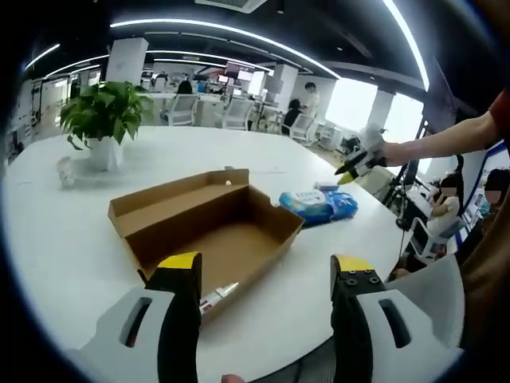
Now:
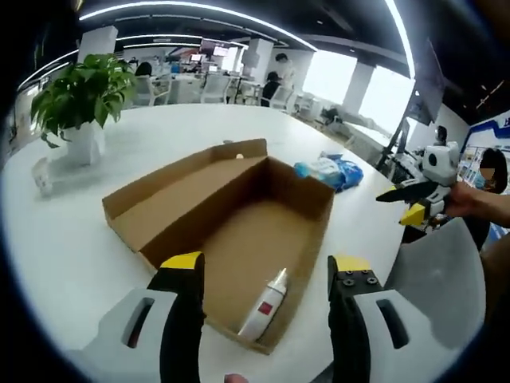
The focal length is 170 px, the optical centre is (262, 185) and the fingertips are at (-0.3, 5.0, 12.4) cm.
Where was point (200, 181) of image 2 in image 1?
[188, 199]
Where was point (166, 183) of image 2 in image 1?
[164, 198]
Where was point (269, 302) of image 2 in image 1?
[214, 306]
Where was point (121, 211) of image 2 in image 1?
[122, 212]
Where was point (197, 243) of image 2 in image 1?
[173, 250]
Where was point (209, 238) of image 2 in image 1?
[185, 247]
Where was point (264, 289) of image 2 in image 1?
[212, 292]
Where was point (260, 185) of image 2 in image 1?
[242, 209]
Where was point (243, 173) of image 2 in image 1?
[220, 197]
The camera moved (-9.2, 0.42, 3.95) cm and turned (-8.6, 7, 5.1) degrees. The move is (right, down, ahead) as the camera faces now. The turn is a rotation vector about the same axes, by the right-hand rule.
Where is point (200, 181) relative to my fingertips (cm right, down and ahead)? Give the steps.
Same point in image 1: (188, 199)
Lens distortion: too large to triangulate
Estimated depth ≈ 28.0 cm
Right of the camera ≈ -10.7 cm
Down from the camera ≈ -0.6 cm
Offset = (right, down, depth) - fingertips = (-10.7, -0.6, 28.0) - (-0.3, 5.0, 12.4) = (-10.4, -5.6, 15.6) cm
Between the fingers? no
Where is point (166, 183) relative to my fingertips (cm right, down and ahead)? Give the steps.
Same point in image 1: (164, 198)
Lens distortion: too large to triangulate
Estimated depth ≈ 29.7 cm
Right of the camera ≈ -19.0 cm
Down from the camera ≈ -0.2 cm
Offset = (right, down, depth) - fingertips = (-19.0, -0.2, 29.7) - (-0.3, 5.0, 12.4) = (-18.7, -5.2, 17.3) cm
Between the fingers? no
